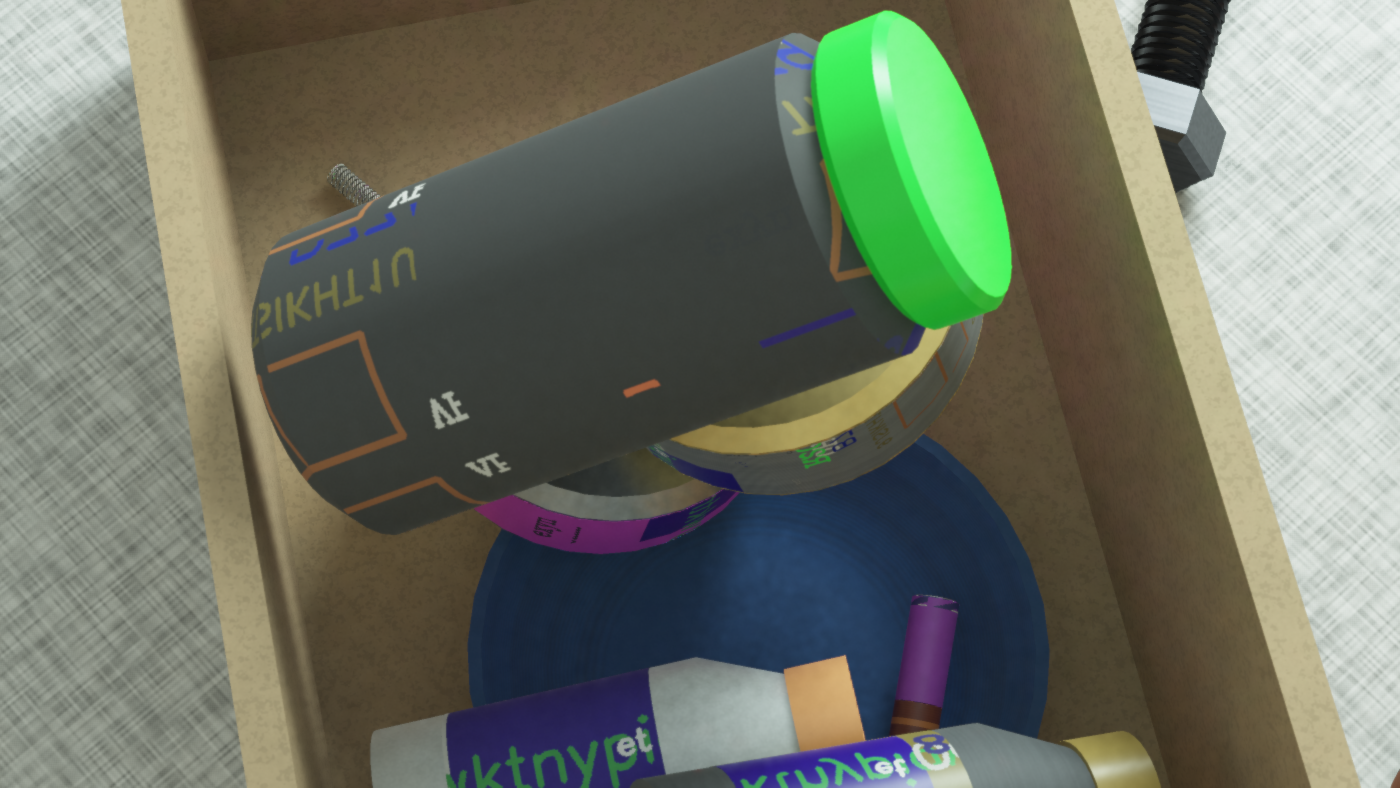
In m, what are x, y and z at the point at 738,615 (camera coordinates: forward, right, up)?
(0.708, 0.009, -0.050)

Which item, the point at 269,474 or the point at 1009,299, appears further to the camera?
the point at 1009,299

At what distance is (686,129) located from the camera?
56.2 cm

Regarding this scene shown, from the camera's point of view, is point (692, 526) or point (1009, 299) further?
point (1009, 299)

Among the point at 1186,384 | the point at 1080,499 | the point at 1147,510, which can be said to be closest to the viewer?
the point at 1186,384

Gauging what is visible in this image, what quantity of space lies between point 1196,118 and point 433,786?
24.7 cm

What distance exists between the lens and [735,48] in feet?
2.538

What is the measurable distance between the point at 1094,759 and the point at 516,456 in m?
0.132

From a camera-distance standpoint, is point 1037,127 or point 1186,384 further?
point 1037,127

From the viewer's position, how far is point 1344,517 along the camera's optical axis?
2.378ft

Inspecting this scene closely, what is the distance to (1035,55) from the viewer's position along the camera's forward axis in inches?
27.02

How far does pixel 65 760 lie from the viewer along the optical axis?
27.61 inches

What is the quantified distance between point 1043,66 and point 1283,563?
0.141 metres

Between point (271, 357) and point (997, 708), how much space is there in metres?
0.192

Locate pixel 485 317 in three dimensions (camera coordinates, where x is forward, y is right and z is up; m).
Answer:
(0.572, -0.039, 0.014)

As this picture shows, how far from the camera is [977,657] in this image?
69.6 cm

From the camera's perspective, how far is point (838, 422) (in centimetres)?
61.8

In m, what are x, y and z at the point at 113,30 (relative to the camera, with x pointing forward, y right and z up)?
(0.780, -0.146, 0.091)

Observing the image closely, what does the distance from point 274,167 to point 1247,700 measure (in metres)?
0.283

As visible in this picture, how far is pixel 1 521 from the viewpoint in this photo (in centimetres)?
72.5

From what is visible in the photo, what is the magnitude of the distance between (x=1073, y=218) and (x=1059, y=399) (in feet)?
0.219

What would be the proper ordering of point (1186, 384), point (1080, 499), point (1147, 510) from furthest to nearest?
point (1080, 499), point (1147, 510), point (1186, 384)

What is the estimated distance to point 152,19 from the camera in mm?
642
